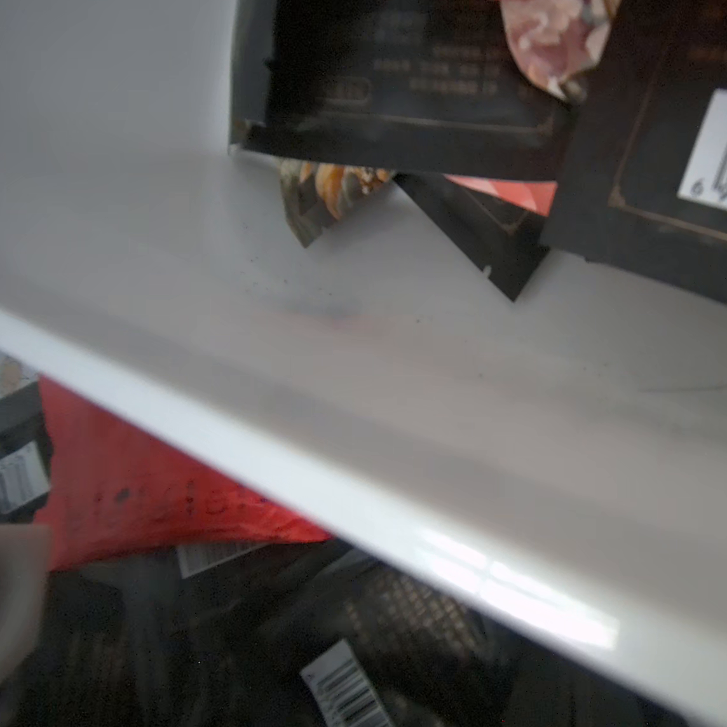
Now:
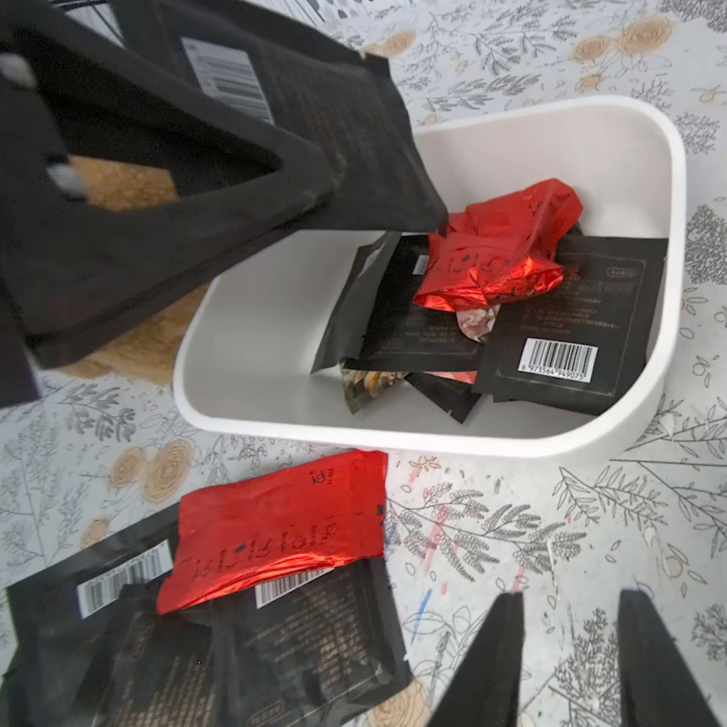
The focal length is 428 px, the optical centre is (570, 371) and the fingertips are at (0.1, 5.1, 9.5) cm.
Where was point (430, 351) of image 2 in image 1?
[437, 118]
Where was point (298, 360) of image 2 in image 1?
[207, 113]
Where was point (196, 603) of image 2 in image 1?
[79, 566]
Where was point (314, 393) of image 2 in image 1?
[243, 194]
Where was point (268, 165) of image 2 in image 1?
out of view
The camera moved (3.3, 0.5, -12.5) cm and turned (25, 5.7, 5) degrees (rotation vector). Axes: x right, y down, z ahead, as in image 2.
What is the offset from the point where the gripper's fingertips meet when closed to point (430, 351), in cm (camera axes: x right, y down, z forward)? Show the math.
Same point in image 1: (437, 118)
Lens distortion: small
Without the rotation = (437, 118) rotated by (-25, -5.7, -5) degrees = (398, 337)
Disparity in x = 398 - 430 = -32 px
Pixels from centre = 398 - 570 = -172 px
Depth = (focal length * move right - pixels from centre * move ahead) / disparity = (428 * 3.3 - (-172) * (-12.5)) / (-32) = (1412.4 - 2150) / (-32) = -737.6 / (-32) = 23.1 cm
Right of the camera = (x - centre x) * depth / focal length = (430 - 570) * 23.1 / 428 = -7.6 cm
Down from the camera = (y - centre y) * depth / focal length = (351 - 371) * 23.1 / 428 = -1.1 cm
From the fingertips = (right, down, depth) - fingertips = (-7.6, -1.1, 23.1) - (0.1, 5.1, 9.5) = (-7.7, -6.2, 13.6) cm
If I closed now, would that point be between the fingertips? no
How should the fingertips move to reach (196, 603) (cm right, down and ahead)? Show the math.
Same point in image 1: (79, 566)
Lens distortion: small
Without the rotation = (79, 566) rotated by (-25, -5.7, -5) degrees = (-291, 1042)
Disparity in x = -291 - 196 = -487 px
Pixels from centre = -291 - 570 = -861 px
Depth = (focal length * move right - pixels from centre * move ahead) / disparity = (428 * 3.3 - (-861) * (-12.5)) / (-487) = (1412.4 - 10762.5) / (-487) = -9350.1 / (-487) = 19.2 cm
Right of the camera ≈ -16.8 cm
Down from the camera ≈ 9.7 cm
From the fingertips = (right, down, depth) - fingertips = (-16.8, 9.7, 19.2) - (0.1, 5.1, 9.5) = (-16.9, 4.6, 9.7) cm
If I closed now, would that point be between the fingertips? no
